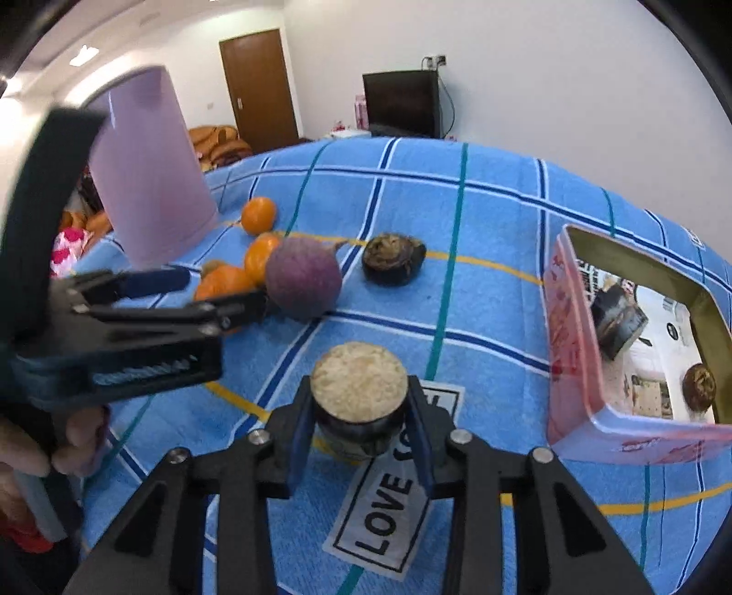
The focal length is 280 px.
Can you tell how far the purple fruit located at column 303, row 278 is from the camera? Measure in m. 0.153 m
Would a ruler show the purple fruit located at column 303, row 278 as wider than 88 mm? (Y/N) N
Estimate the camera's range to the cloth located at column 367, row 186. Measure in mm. 249 mm
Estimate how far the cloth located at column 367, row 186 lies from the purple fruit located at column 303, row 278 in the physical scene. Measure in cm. 14.5 cm
